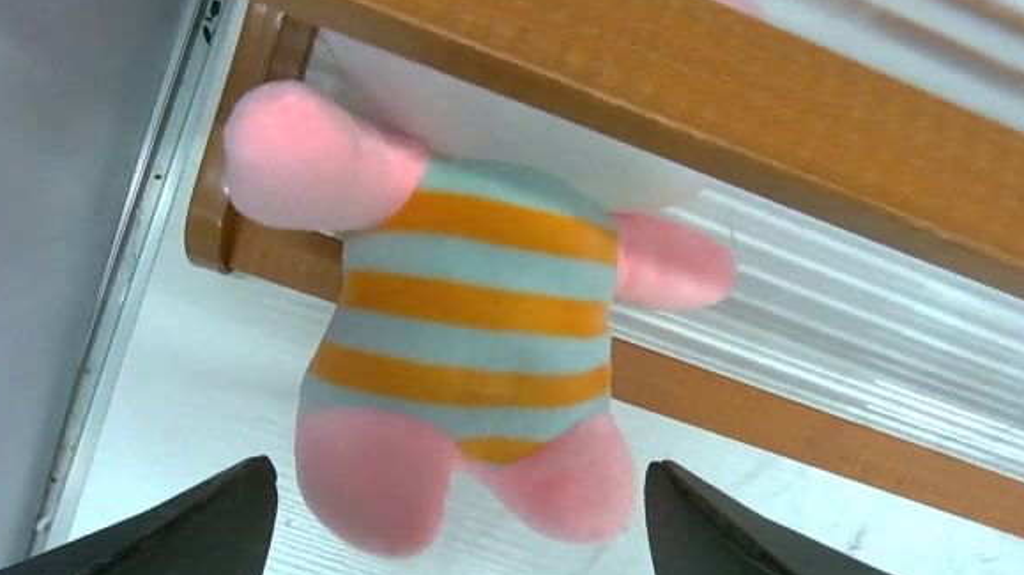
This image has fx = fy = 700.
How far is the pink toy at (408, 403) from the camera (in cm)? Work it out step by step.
True size ≈ 9.1 cm
Endpoints: (359, 545), (495, 160)
Size in pixels = √((495 − 359)² + (545 − 160)²) = 408 px
Depth = focal length × true size / size in pixels = 700 × 9.1 / 408 = 15.6 cm
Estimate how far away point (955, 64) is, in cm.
10.6
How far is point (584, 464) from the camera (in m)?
0.177
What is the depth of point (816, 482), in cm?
27.4
